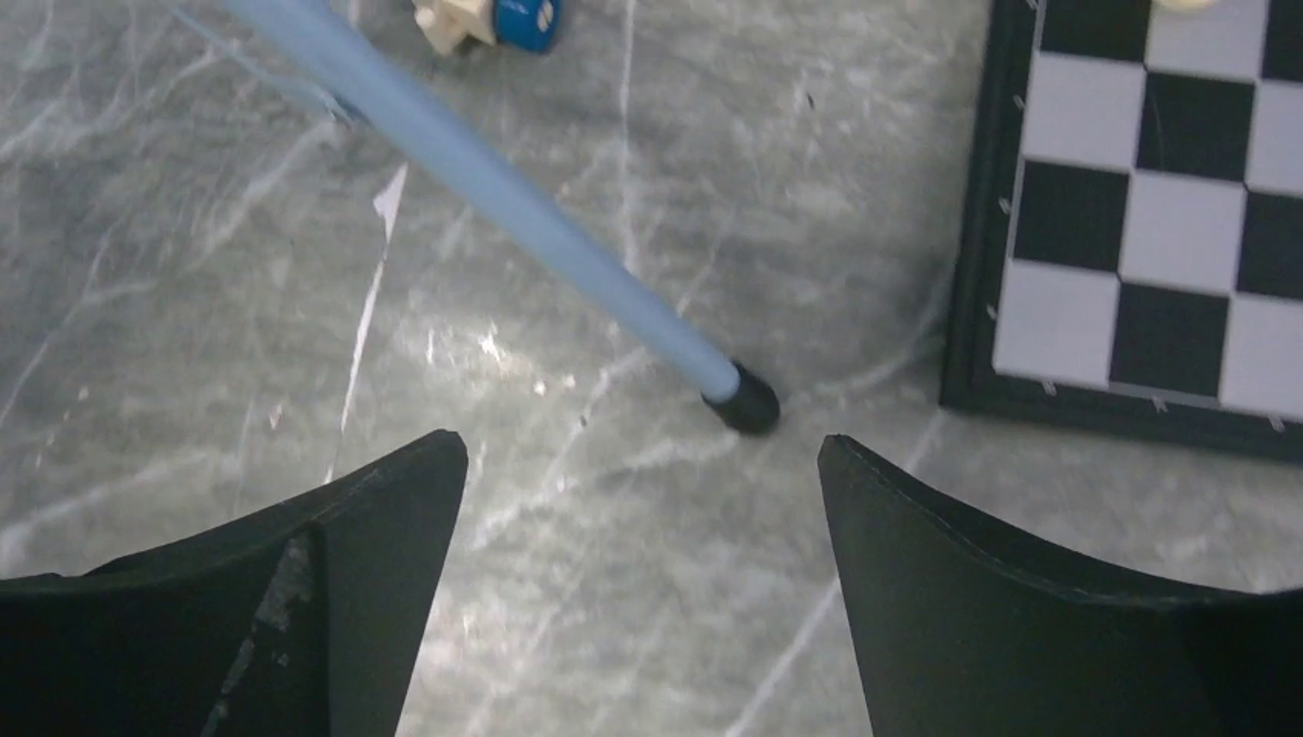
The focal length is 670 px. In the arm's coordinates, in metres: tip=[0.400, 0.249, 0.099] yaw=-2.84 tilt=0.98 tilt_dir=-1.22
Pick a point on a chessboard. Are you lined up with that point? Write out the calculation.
Chessboard: at (1128, 306)
Going straight down, the gripper lands at: (667, 444)
Gap right in the picture ~ 0.150 m
Gap up in the picture ~ 0.044 m
Picture right, in the arm's axes = (cos(yaw), sin(yaw)) = (cos(-2.84), sin(-2.84)) = (-0.955, -0.297)
Picture up, in the arm's axes = (-sin(yaw), cos(yaw)) = (0.297, -0.955)
Move = gap right * picture right + gap up * picture up = 0.150 * (-0.955, -0.297) + 0.044 * (0.297, -0.955) = (-0.130, -0.087) m
New position = tip + move = (0.400, 0.249) + (-0.130, -0.087) = (0.270, 0.162) m
Length of the move = sqrt((-0.130)**2 + (-0.087)**2) = 0.156 m
Lined up (within 0.02 m)? 0.156 >= 0.02, so no
